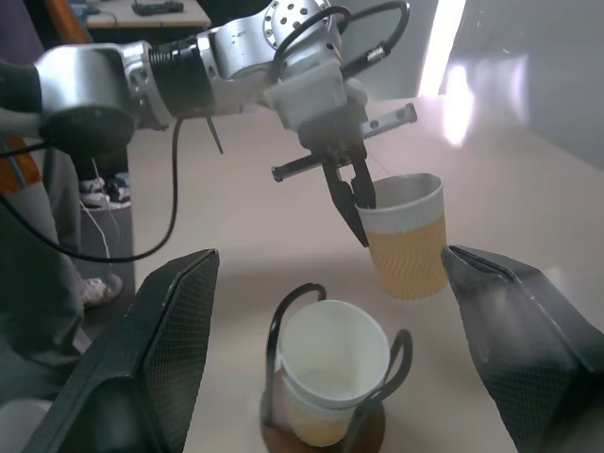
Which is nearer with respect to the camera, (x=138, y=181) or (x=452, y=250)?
(x=452, y=250)

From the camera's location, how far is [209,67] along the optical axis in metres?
0.29

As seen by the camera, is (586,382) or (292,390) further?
(292,390)

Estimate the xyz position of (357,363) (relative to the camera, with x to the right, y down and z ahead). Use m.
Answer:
(0.043, 0.098, 0.262)

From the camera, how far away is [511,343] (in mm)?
72

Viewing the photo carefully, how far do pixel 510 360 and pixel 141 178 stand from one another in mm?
569

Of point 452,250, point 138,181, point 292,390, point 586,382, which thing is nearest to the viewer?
point 586,382

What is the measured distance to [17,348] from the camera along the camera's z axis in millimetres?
853

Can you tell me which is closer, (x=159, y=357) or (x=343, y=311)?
(x=159, y=357)

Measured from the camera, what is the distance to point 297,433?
282 mm

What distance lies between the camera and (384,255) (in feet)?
0.98

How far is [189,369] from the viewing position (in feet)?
0.25

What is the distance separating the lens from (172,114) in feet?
1.02

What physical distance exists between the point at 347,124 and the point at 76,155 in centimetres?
21.6

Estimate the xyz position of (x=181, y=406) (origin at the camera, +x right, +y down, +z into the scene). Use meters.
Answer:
(-0.022, 0.035, 0.071)

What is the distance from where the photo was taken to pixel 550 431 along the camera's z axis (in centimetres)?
6.4

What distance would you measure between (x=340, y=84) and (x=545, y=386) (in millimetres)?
238

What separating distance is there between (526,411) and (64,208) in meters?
1.03

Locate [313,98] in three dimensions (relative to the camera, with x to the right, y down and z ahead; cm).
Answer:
(1.3, -9.0, 26.8)

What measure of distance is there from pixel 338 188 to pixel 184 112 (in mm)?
143

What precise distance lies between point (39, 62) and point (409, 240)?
0.31 meters

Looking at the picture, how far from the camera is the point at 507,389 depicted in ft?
0.24

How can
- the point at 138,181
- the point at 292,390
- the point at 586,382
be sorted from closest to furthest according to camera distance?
1. the point at 586,382
2. the point at 292,390
3. the point at 138,181
